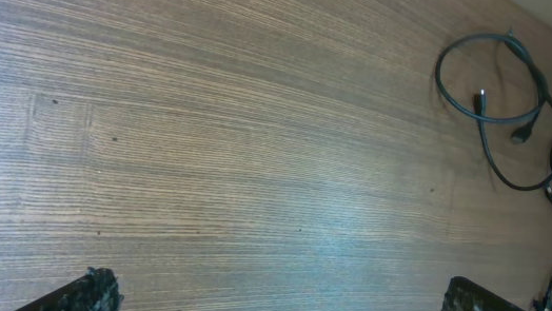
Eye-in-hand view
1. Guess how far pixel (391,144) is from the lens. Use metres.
0.412 meters
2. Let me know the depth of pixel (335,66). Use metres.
0.379 meters
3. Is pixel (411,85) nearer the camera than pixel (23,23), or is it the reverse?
pixel (23,23)
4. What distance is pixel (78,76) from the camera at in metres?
0.266 meters
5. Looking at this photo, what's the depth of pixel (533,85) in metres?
0.571 meters
